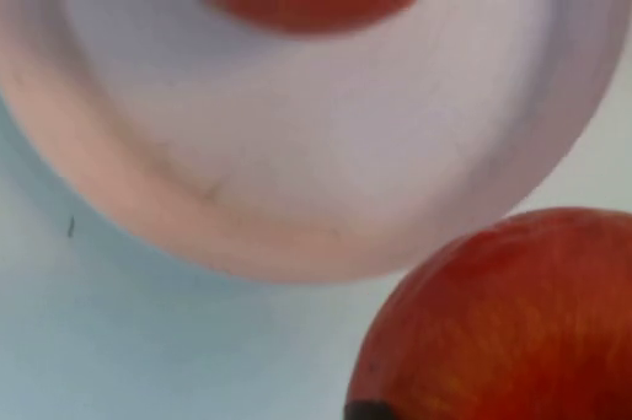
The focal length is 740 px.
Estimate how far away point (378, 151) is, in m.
0.227
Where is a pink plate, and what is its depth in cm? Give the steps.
Position in the image: (264, 156)
Edge pixels: (31, 141), (573, 141)
Apparent size = 573 − 31 = 542 px
Real size ≈ 15.5 cm
Distance from the camera = focal length × real size / apparent size = 740 × 15.5 / 542 = 21.2 cm
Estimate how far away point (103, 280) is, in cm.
24.9
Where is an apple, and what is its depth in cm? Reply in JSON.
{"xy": [544, 361], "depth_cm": 9.9}
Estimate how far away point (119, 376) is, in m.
0.257
